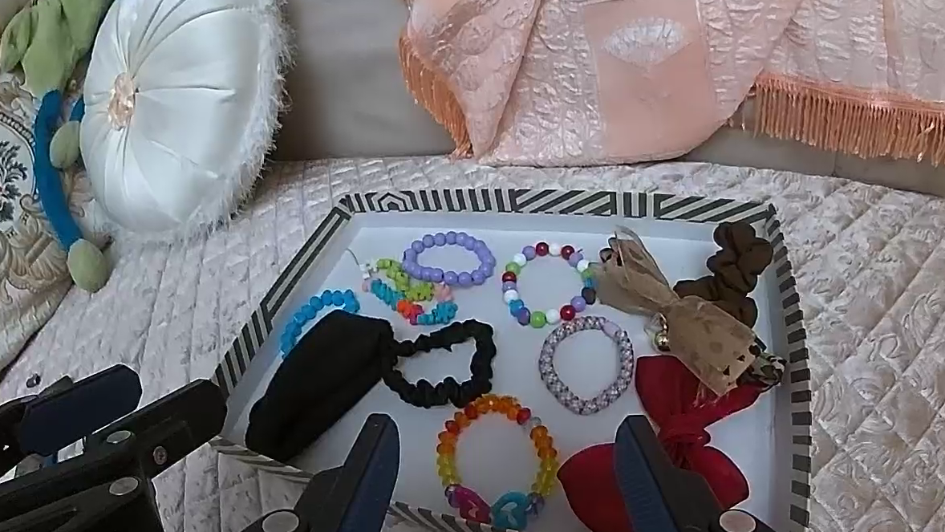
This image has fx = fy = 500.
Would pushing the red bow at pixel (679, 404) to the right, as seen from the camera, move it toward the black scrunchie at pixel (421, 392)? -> No
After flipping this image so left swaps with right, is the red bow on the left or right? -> Left
